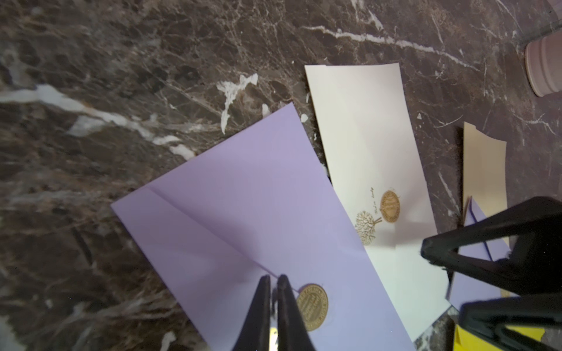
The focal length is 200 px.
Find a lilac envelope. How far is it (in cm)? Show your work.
Pixel: (258, 197)
Endpoints: (184, 311), (353, 227)
Apparent size = √((353 − 184)² + (311 − 227)²) = 189 px
Physical size ≈ 11.5 cm
Depth = focal length × physical size / apparent size = 200 × 11.5 / 189 = 12.2 cm
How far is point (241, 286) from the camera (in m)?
0.11
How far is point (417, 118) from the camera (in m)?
0.19
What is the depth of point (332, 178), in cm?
14.1
